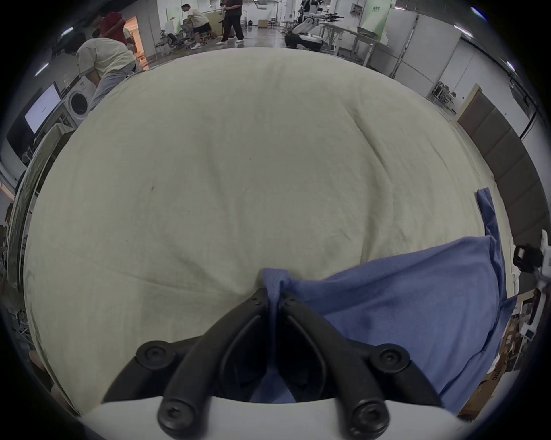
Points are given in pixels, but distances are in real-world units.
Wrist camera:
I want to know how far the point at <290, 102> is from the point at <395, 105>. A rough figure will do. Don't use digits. Twenty-seven centimetres.
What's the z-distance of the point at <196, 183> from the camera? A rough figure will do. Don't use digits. Twelve centimetres.
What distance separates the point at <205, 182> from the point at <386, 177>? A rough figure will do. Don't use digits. Seventeen centimetres.
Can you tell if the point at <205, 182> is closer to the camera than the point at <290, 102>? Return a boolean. True
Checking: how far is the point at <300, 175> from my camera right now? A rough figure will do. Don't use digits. Thirteen centimetres.
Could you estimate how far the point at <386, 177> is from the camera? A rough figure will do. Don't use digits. Thirteen centimetres.
